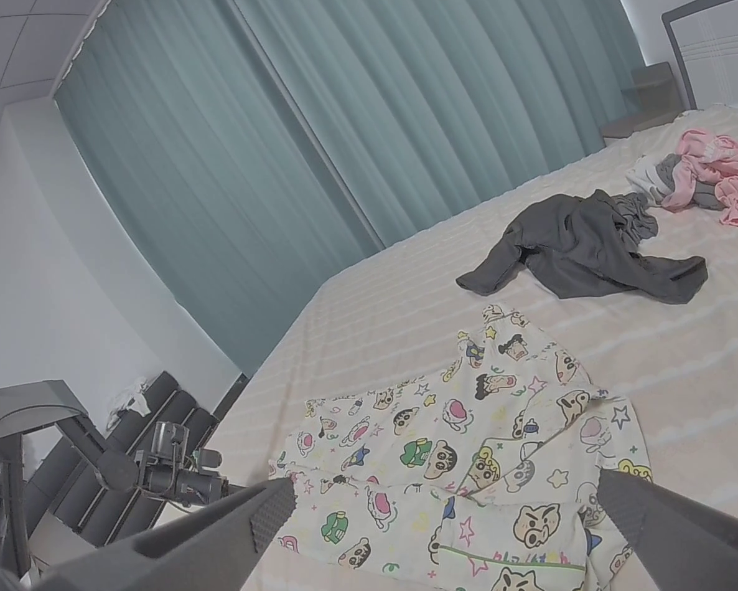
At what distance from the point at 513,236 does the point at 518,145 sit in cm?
107.9

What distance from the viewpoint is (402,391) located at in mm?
552

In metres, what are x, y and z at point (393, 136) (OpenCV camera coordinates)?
(0.100, -0.800, 1.543)

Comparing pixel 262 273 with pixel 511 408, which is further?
pixel 262 273

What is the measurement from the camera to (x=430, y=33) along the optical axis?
49.82 inches

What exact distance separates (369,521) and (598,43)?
2026 mm

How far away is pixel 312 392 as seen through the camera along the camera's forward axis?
76.9 cm

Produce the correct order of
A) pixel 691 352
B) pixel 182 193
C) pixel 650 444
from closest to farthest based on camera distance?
pixel 650 444
pixel 691 352
pixel 182 193

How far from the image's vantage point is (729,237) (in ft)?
1.044

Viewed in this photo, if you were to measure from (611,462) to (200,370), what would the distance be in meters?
2.657

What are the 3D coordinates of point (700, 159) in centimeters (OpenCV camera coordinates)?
(59.4, -27.5, 37.6)

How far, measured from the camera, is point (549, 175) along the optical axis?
113.6 cm

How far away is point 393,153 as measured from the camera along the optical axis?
1585mm

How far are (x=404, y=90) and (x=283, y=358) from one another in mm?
1322

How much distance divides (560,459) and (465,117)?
5.144 ft

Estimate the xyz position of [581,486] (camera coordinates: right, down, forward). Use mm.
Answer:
(190, 177, 224)

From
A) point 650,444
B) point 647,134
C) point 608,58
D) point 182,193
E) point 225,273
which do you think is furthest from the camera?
point 225,273

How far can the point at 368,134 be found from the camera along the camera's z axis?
1569mm

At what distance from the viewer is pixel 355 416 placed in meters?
0.573

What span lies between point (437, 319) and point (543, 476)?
0.454 meters

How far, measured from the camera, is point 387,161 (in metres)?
1.611

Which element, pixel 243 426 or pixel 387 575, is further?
pixel 243 426

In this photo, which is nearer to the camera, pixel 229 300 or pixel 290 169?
pixel 290 169
